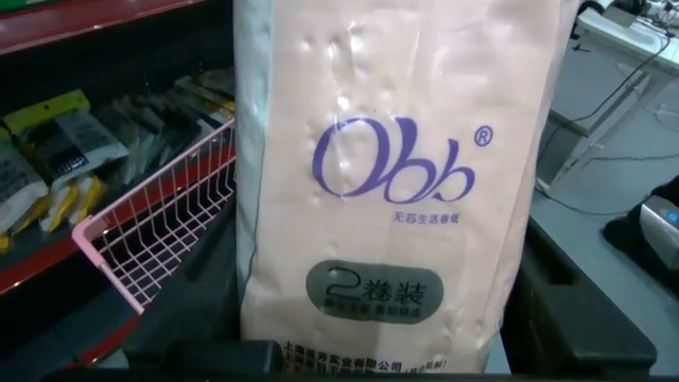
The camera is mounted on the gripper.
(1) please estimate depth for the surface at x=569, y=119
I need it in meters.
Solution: 2.032
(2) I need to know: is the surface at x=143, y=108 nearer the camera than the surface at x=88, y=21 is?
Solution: No
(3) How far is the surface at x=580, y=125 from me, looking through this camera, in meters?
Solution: 2.025
